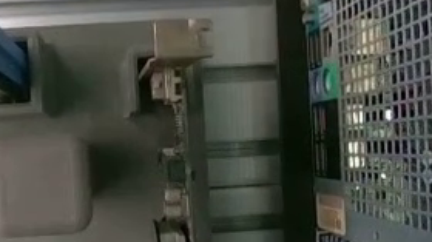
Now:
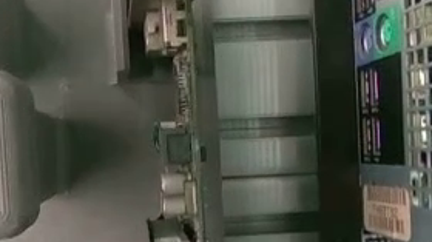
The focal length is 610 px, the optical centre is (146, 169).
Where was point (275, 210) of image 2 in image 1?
[250, 212]
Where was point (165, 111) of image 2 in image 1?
[166, 138]
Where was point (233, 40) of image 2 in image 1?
[218, 81]
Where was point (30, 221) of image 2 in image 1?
[89, 222]
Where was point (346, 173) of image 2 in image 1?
[303, 184]
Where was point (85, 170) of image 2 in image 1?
[105, 182]
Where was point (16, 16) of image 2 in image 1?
[52, 66]
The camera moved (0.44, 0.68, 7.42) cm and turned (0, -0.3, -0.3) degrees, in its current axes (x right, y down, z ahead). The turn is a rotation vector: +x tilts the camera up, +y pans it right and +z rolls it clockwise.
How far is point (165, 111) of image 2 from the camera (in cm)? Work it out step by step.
Match in image 1: (166, 138)
Lens distortion: small
Corrected for the turn = (166, 138) rotated by (0, 0.3, 0.3) degrees = (169, 138)
Parallax in y = 138 - 111 = 27 px
Pixels from centre = 138 - 169 = -31 px
Depth = (focal length * move down - pixels from centre * move ahead) / parallax = (610 * 0.68 - (-31) * 7.42) / 27 = (414.8 - (-230.02)) / 27 = 644.82 / 27 = 23.9 cm
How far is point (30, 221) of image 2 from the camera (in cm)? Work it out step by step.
Match in image 1: (89, 222)
Lens distortion: small
Corrected for the turn = (89, 222) rotated by (0, 0.3, 0.3) degrees = (92, 222)
Parallax in x = 92 - 30 = 62 px
Pixels from centre = 92 - 146 = -54 px
Depth = (focal length * move right - pixels from centre * move ahead) / parallax = (610 * 0.44 - (-54) * 7.42) / 62 = (268.4 - (-400.68)) / 62 = 669.08 / 62 = 10.8 cm
